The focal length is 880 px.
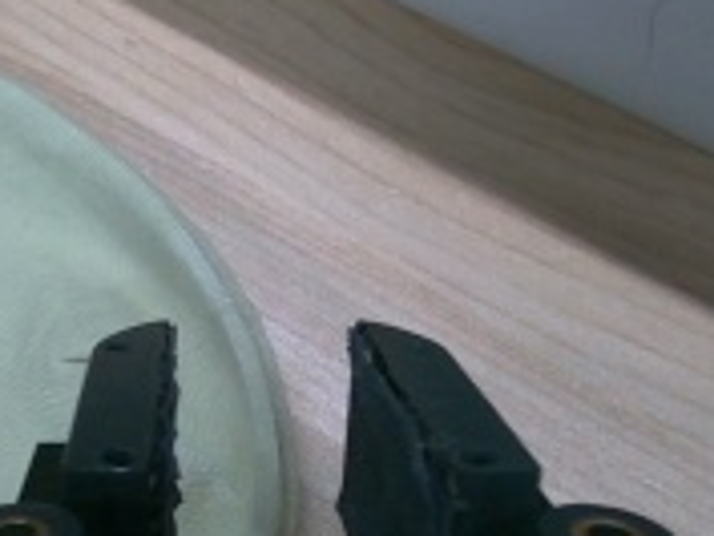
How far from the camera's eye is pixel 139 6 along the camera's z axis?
173 millimetres

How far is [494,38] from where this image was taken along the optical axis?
0.529ft

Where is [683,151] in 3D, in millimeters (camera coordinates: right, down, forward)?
(52, -19, 158)

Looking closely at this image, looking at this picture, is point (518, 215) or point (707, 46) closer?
point (707, 46)

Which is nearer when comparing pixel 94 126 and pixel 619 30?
pixel 619 30

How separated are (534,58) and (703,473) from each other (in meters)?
0.072

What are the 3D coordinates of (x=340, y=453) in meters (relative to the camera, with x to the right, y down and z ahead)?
(-0.003, 0.026, 0.124)

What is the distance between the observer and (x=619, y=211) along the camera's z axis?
154 mm

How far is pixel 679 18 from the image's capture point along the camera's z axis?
13.0 cm

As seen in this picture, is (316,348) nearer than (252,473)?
No

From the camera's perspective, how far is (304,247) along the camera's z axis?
0.152 m

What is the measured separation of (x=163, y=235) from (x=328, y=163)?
0.033 metres

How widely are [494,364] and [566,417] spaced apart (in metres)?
0.013

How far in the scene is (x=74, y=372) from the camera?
13.5 centimetres

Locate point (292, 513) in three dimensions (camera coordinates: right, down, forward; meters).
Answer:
(-0.009, 0.034, 0.118)

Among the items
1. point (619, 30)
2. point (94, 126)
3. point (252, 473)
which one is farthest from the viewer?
point (94, 126)

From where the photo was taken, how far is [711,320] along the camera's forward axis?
14.6cm

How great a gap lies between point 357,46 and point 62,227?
6.4cm

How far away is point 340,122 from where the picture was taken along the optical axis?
161 mm

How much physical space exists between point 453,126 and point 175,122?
0.050 metres

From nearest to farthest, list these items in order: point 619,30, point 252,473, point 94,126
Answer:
point 252,473 < point 619,30 < point 94,126

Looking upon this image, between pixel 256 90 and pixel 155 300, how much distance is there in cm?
4.7

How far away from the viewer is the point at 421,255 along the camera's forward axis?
0.495 ft
